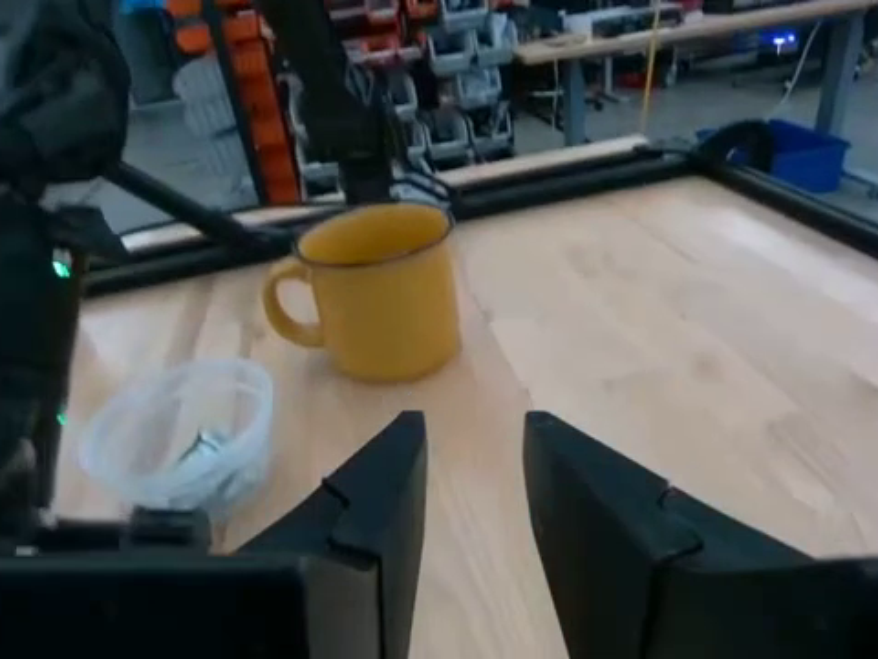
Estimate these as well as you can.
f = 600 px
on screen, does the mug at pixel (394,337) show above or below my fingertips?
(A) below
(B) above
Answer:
(B)
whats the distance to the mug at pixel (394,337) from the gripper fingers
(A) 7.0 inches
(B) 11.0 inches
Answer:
(B)
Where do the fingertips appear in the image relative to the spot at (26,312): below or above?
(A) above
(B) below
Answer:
(B)
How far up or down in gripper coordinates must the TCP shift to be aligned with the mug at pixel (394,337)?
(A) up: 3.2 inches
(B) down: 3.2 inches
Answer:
(B)
